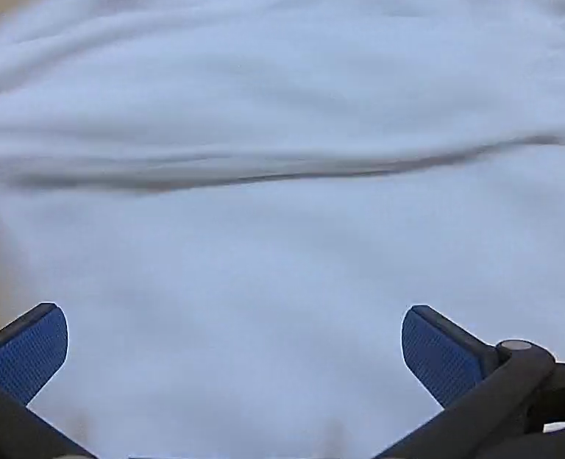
Give the depth of point (143, 410) relative to the camera.
(a) 42.0 cm
(b) 70.1 cm
(c) 116.9 cm
(d) 25.1 cm
Answer: d
Quick one: depth of point (268, 410)?
(a) 26.0 cm
(b) 55.8 cm
Answer: a
how far behind point (534, 376), depth-wise, is point (25, 70)?
(a) 35.6 cm
(b) 15.6 cm
(c) 53.7 cm
(d) 23.5 cm
Answer: d
Depth of point (201, 201) from the viewer?
(a) 61.9 cm
(b) 30.1 cm
Answer: b
closer one? point (457, 424) / point (390, 169)
(a) point (457, 424)
(b) point (390, 169)
Answer: a
Find the real distance, not the image one, between point (534, 376) and point (201, 201).
(a) 23.1 cm
(b) 13.9 cm
(c) 8.4 cm
Answer: a
How far is point (25, 70) away from point (143, 410)?
(a) 22.9 cm
(b) 11.7 cm
Answer: a
Give the 3D distance separating point (457, 424) and point (390, 169).
(a) 69.1 cm
(b) 25.7 cm
(c) 42.1 cm
(d) 113.4 cm
Answer: b
